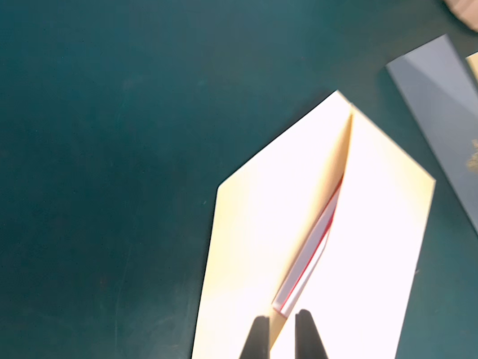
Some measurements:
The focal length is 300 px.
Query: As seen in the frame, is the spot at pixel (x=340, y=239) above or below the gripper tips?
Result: above
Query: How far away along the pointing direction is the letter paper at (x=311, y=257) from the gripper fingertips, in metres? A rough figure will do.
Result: 0.08 m
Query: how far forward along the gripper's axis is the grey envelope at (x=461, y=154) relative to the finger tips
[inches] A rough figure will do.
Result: 7 in
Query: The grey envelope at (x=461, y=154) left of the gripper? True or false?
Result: false
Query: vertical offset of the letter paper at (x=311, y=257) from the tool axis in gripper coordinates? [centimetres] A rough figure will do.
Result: down 7 cm
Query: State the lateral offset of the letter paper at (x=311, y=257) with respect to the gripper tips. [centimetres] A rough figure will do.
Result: right 2 cm
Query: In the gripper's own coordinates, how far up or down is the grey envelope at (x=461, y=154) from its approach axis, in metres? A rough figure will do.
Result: down 0.05 m
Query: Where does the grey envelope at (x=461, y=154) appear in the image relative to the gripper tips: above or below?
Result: above
